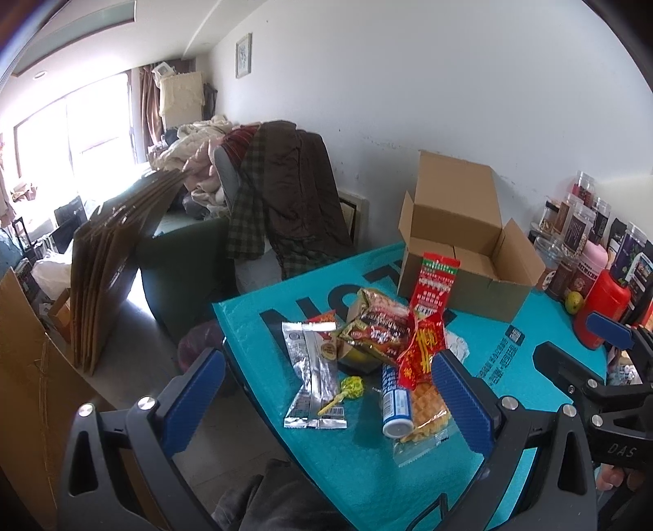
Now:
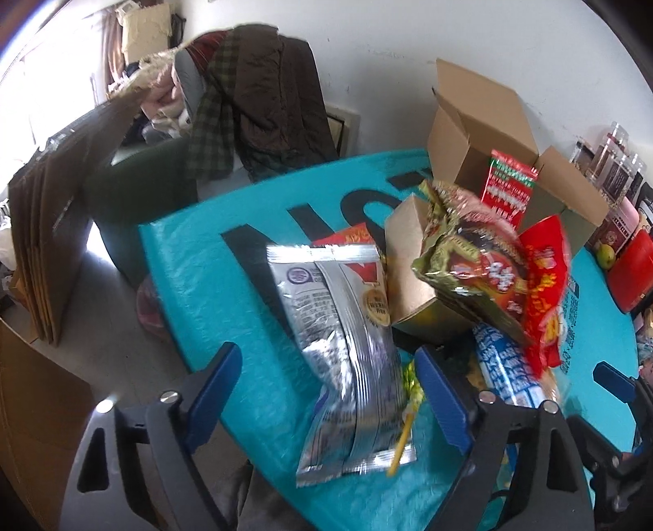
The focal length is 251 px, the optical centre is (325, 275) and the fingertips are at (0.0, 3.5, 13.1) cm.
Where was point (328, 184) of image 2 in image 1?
[323, 281]
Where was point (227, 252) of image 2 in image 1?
[263, 323]
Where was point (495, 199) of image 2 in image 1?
[425, 286]
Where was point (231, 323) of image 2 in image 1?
[263, 355]
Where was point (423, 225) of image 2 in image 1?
[360, 311]
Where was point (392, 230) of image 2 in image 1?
[350, 313]
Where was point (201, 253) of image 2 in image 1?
[249, 322]
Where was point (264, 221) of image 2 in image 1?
[283, 307]
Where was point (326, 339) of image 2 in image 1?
[302, 361]
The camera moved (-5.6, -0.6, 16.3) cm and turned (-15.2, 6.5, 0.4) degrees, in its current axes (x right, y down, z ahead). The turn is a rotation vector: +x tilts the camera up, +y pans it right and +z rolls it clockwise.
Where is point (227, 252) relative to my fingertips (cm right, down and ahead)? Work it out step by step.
In image 1: (263, 323)
Lens distortion: small
Corrected for the turn = (263, 323) rotated by (15.2, -6.5, -0.4) degrees = (233, 257)
Disparity in x = 233 - 227 = 6 px, too small to triangulate
Depth ≈ 16.8 cm
Right of the camera ≈ -6.9 cm
Down from the camera ≈ -1.7 cm
From the fingertips = (right, down, depth) - fingertips = (-6.9, -1.7, 16.8) - (0.0, 3.5, 13.1) = (-6.9, -5.2, 3.7) cm
Between the fingers? no
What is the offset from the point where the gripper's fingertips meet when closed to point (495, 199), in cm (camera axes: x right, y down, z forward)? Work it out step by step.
In image 1: (425, 286)
Lens distortion: too large to triangulate
Depth ≈ 19.1 cm
Right of the camera ≈ 16.2 cm
Down from the camera ≈ -7.3 cm
From the fingertips = (right, down, depth) - fingertips = (16.2, -7.3, 19.1) - (0.0, 3.5, 13.1) = (16.2, -10.8, 6.0) cm
Between the fingers? no
